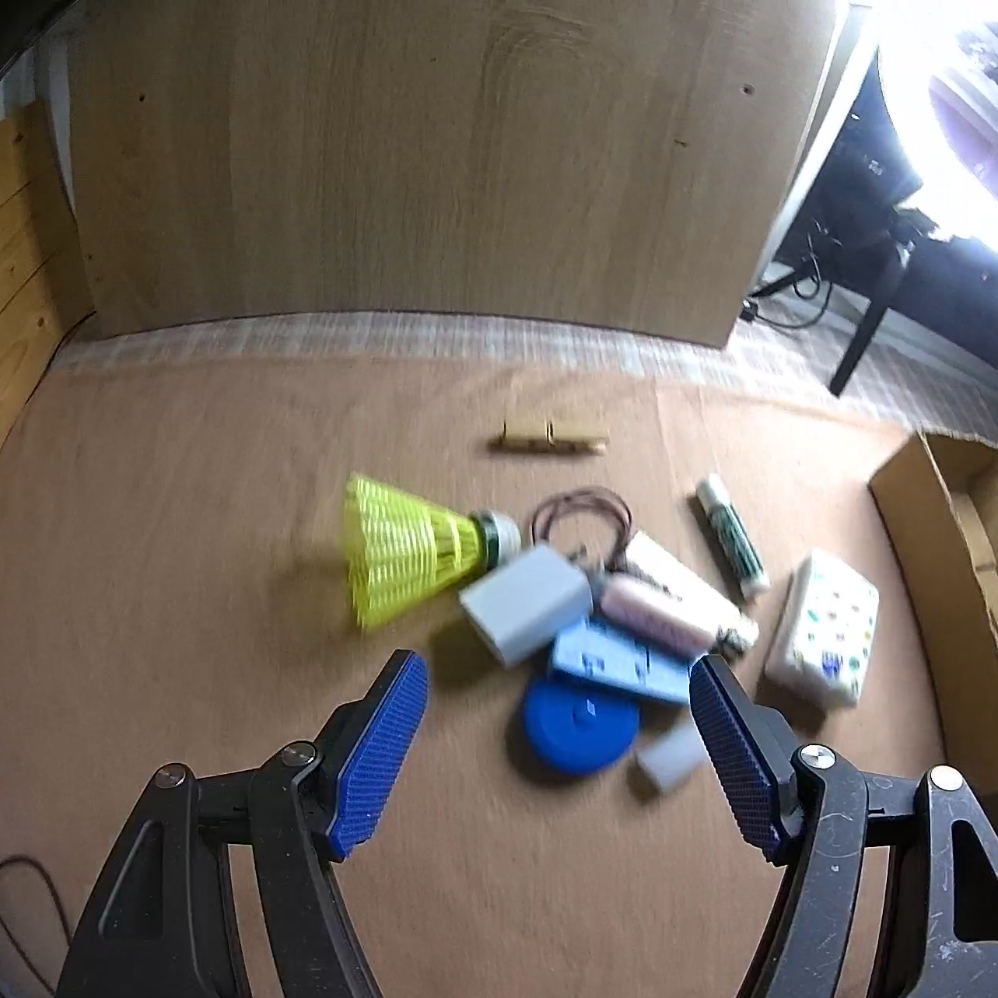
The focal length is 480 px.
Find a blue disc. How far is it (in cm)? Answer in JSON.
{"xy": [572, 724], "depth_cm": 18.7}
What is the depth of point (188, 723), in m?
0.161
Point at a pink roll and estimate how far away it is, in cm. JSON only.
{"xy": [654, 614], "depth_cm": 20.9}
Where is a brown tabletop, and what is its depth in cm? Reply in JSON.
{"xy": [169, 623], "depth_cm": 17.9}
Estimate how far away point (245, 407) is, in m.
0.246
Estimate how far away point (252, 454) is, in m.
0.232
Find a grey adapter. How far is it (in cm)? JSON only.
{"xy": [525, 614], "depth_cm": 18.9}
